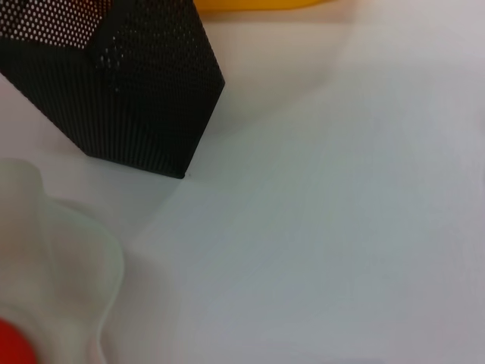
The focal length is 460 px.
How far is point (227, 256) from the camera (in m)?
0.243
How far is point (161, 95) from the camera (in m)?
0.224
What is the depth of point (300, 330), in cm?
21.8
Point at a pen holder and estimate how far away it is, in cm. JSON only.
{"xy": [114, 84], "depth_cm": 19.3}
